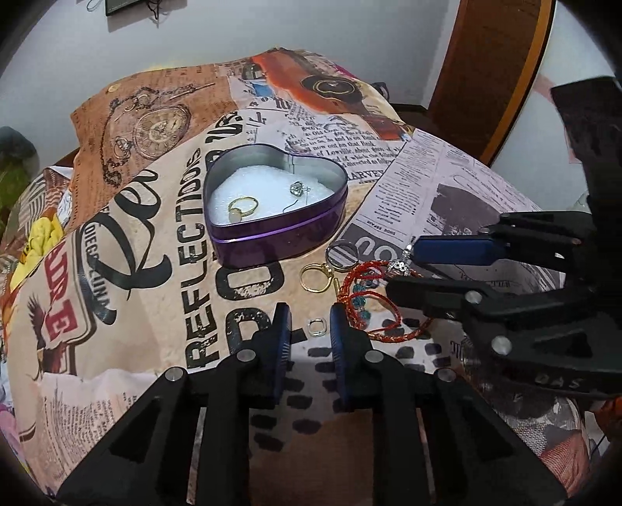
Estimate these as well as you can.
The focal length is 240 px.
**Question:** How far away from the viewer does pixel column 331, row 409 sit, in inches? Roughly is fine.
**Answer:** Approximately 4 inches.

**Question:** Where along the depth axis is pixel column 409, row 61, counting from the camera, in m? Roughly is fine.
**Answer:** Approximately 1.32 metres.

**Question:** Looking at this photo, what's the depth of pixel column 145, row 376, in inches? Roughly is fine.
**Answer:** Approximately 4 inches.

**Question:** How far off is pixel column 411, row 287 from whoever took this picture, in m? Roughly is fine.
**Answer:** Approximately 0.11 metres.

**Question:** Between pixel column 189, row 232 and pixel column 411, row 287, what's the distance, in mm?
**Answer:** Approximately 155 millimetres.

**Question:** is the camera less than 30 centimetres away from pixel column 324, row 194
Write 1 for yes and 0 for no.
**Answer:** 1

